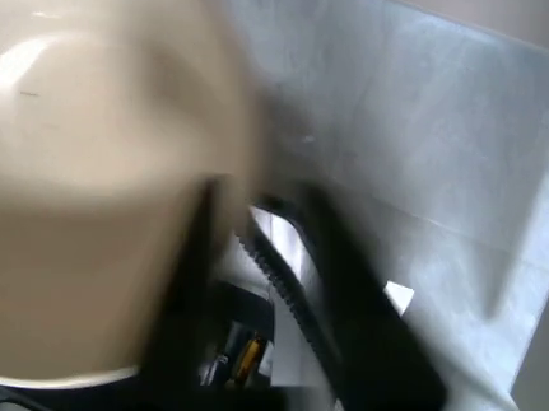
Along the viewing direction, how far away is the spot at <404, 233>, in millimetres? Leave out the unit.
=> 657
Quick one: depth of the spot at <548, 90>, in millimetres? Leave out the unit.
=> 583
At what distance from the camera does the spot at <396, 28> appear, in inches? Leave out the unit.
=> 23.2
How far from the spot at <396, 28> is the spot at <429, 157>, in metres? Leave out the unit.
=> 0.186
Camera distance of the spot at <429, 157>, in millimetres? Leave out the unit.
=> 626
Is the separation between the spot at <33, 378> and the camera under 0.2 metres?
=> yes
